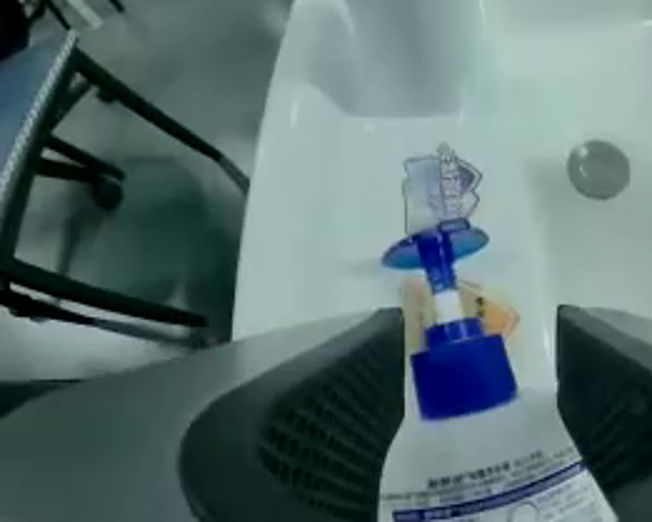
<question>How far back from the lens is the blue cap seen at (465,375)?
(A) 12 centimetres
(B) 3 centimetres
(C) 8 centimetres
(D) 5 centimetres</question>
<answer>(A) 12 centimetres</answer>
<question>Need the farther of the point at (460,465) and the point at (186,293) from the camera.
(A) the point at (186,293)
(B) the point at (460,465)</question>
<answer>(A) the point at (186,293)</answer>
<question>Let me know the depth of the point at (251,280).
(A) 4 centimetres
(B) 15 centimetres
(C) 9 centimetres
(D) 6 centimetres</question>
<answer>(B) 15 centimetres</answer>
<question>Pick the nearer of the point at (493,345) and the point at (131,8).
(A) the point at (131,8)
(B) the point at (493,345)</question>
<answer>(B) the point at (493,345)</answer>
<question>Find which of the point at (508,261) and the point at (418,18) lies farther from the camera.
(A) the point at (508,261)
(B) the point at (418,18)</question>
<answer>(A) the point at (508,261)</answer>
